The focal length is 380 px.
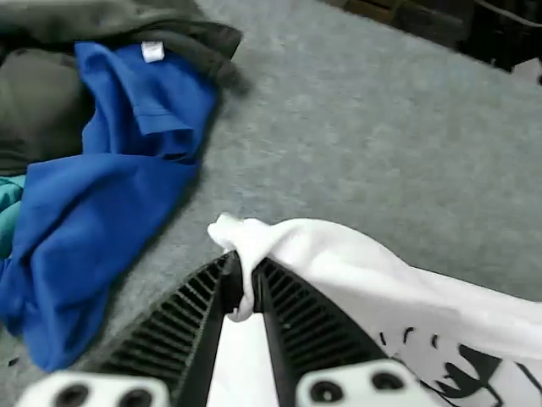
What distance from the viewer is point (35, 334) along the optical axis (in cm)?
24.5

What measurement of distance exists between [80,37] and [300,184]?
7.92 inches

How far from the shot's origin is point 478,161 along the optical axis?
33.6cm

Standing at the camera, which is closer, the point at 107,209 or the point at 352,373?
the point at 352,373

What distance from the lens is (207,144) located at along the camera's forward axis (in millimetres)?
325

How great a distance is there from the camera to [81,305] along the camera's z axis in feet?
0.813

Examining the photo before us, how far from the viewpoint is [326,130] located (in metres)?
0.337

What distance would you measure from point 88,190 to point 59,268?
51 mm

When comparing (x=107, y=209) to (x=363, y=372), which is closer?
(x=363, y=372)

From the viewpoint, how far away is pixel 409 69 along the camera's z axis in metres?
0.364

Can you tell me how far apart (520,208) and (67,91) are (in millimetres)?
370

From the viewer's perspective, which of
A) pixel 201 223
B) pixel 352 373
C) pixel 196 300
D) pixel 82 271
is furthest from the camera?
pixel 201 223

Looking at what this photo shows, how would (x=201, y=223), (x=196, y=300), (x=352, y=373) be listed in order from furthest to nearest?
(x=201, y=223) > (x=196, y=300) > (x=352, y=373)

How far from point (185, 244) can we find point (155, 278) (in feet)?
0.108

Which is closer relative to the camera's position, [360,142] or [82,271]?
[82,271]

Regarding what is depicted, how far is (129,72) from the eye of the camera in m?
0.275

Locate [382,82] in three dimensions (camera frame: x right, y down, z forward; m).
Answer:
(0.112, -0.107, 0.357)

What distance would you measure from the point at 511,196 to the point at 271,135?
209 millimetres

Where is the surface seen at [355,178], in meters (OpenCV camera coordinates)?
(0.079, -0.017, 0.323)

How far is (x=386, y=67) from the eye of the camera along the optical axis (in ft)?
1.192

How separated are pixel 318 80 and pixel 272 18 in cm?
8.1

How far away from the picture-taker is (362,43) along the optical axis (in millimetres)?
371

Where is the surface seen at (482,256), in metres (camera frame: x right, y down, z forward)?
(0.176, 0.046, 0.307)
